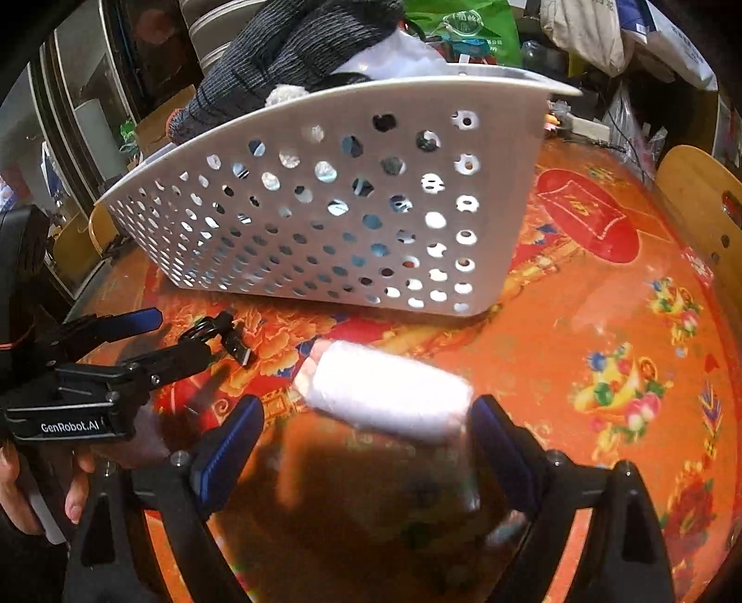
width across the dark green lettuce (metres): no dark green lettuce visible
